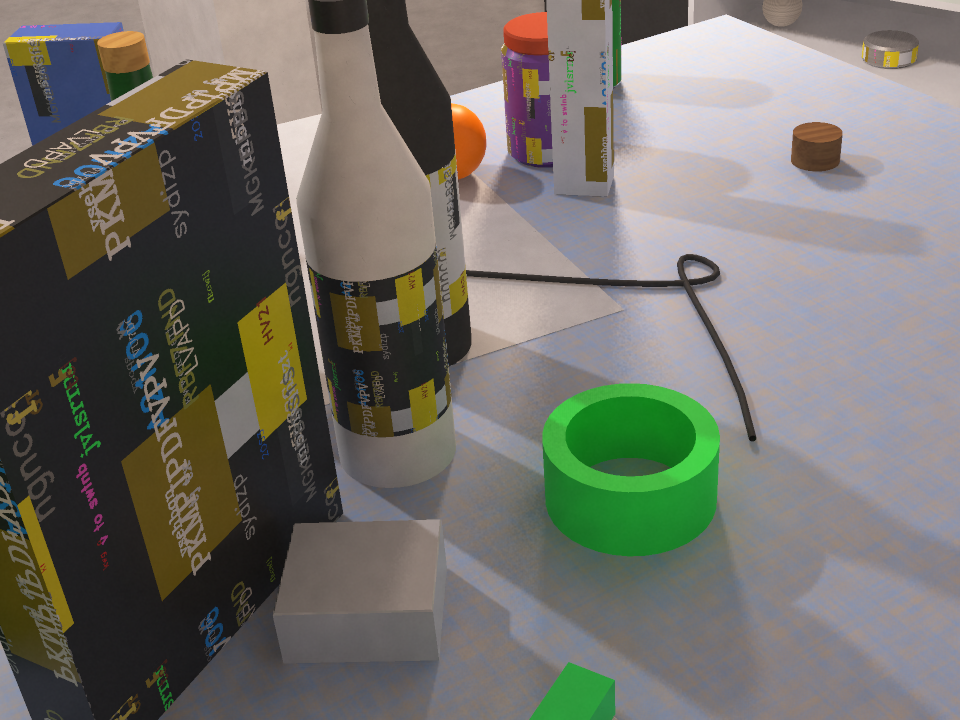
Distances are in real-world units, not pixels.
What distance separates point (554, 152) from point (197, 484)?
543 millimetres

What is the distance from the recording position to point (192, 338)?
611mm

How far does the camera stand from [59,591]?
567 millimetres

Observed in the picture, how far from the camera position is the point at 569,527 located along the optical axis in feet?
2.427

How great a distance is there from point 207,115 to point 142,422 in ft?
0.475

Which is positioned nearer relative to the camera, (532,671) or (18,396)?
(18,396)

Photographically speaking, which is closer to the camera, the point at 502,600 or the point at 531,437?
the point at 502,600

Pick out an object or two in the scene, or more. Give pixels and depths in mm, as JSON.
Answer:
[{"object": "cylinder", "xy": [816, 146], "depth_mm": 1095}, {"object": "box", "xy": [362, 592], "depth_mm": 667}]

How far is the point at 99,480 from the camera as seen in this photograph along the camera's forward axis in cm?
57.4

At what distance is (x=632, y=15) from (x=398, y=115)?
7.506ft

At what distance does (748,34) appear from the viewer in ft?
4.544

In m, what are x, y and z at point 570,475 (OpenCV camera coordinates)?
(0.051, 0.065, 0.718)

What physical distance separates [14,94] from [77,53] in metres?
2.577

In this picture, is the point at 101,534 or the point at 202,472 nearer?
the point at 101,534

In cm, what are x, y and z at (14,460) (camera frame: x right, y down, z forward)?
(-19.2, 4.1, 52.5)

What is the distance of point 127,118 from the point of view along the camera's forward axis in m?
0.580

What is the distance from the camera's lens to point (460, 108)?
1.112m

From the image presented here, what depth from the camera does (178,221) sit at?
0.583 meters
